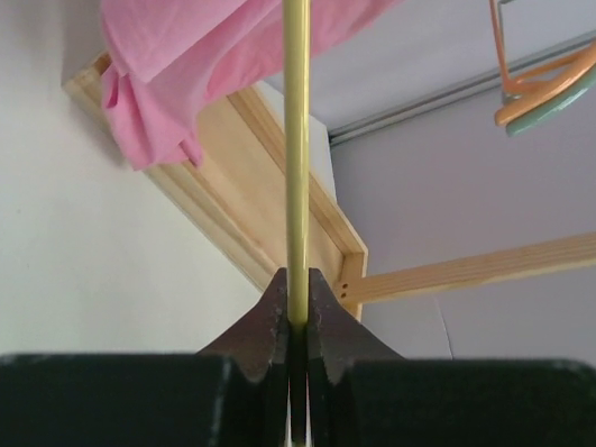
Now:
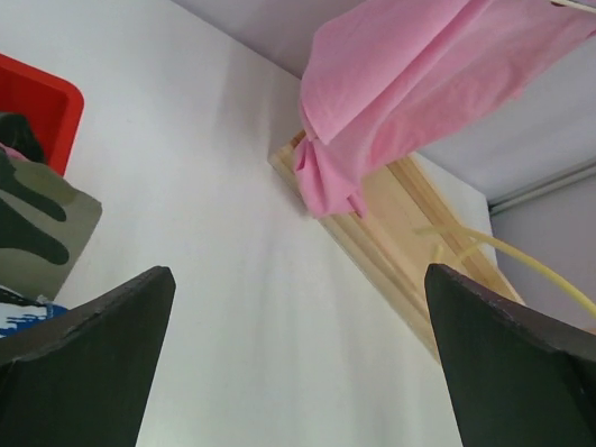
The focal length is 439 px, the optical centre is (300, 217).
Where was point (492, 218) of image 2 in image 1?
[332, 150]
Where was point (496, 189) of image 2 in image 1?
[338, 119]
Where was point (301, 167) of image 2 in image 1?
[112, 105]
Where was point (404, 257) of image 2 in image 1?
[247, 205]
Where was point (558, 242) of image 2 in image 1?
[392, 176]
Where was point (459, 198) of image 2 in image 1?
hidden
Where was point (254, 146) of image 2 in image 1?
[38, 65]
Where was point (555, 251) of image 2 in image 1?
[389, 185]
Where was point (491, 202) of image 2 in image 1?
[331, 133]
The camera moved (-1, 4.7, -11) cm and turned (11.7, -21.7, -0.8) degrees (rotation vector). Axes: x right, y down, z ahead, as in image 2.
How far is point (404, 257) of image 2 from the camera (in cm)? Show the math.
Same point in image 1: (247, 205)
Lens distortion: small
Corrected for the turn = (247, 205) rotated by (-11.7, 21.7, 0.8) degrees = (417, 298)
Parallax in y = 298 - 257 = 41 px
Pixels from centre = 298 - 217 = 81 px
Depth = (focal length * move down - pixels from centre * move ahead) / parallax = (439 * 4.7 - 81 * (-11)) / 41 = (2063.3 - (-891)) / 41 = 2954.3 / 41 = 72.1 cm
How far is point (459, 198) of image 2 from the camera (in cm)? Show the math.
Same point in image 1: hidden, so can't triangulate
Depth ~ 93.9 cm
